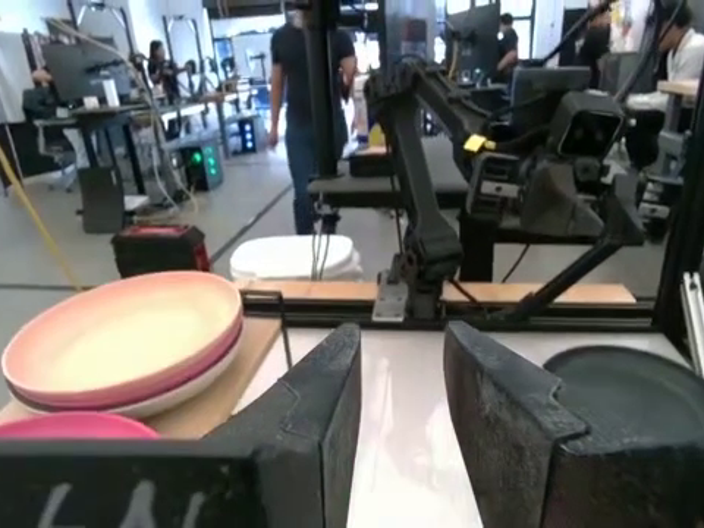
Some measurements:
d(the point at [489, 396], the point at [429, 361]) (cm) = 62.5
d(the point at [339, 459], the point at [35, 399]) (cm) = 38.4
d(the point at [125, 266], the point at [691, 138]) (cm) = 247.0
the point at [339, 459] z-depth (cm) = 7.4
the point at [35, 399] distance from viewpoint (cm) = 36.4
